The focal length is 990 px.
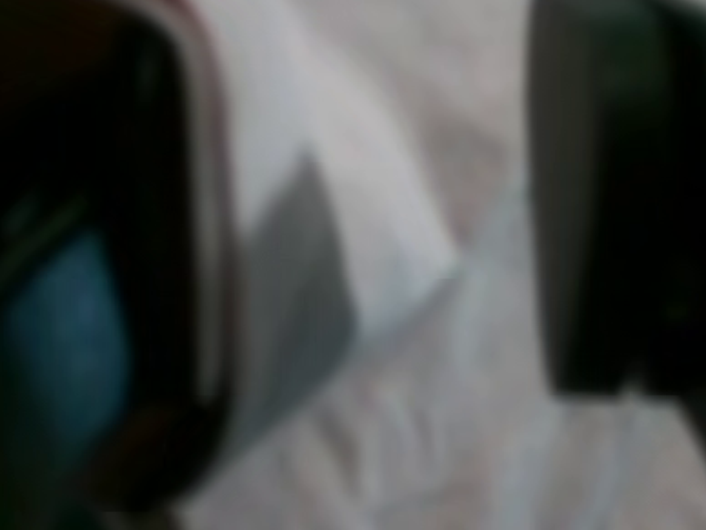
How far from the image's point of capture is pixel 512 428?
195 millimetres

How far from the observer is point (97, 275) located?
0.293 feet

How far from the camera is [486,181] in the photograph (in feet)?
0.58

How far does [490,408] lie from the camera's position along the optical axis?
0.623 feet

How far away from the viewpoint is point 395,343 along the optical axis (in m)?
0.17

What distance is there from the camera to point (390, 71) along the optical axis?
6.34 inches

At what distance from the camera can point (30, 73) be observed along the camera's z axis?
0.11 metres

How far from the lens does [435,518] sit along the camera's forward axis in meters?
0.18
